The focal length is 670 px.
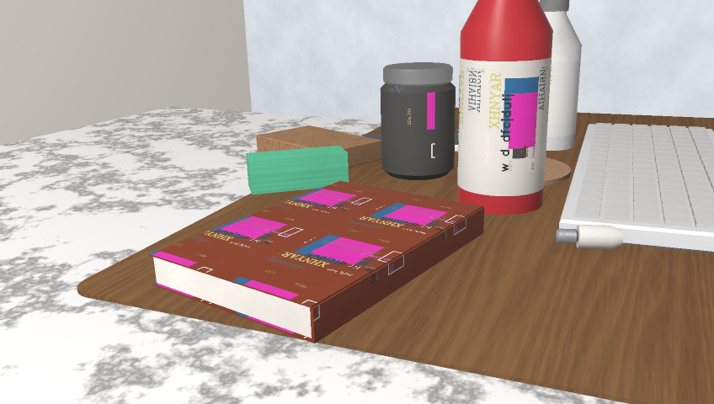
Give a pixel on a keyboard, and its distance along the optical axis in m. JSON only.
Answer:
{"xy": [646, 185], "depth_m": 0.522}

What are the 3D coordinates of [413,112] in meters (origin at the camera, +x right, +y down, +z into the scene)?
(0.050, -0.080, 0.592)

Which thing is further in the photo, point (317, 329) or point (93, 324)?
point (93, 324)

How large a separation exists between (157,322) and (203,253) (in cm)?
5.2

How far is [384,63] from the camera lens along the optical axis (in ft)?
3.747

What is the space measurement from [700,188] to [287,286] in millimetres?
342

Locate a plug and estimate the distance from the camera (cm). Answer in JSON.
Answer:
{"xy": [591, 236], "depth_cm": 43.7}

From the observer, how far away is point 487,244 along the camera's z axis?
45.8cm

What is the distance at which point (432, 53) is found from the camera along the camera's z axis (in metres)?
1.097

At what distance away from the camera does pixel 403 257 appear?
1.289 feet

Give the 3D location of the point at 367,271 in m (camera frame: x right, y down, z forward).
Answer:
(0.006, 0.038, 0.369)

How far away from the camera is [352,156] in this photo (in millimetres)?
668

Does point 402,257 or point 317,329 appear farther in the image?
point 402,257

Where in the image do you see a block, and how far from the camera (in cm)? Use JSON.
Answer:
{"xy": [296, 169], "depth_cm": 59.1}

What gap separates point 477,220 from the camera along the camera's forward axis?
1.535 ft

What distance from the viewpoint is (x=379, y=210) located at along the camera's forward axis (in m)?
0.470

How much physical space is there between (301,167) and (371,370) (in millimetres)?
304

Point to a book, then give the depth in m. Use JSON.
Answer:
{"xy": [317, 256], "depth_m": 0.392}

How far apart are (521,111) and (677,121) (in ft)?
1.483

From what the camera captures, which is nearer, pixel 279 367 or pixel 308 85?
pixel 279 367

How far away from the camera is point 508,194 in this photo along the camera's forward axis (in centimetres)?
51.2
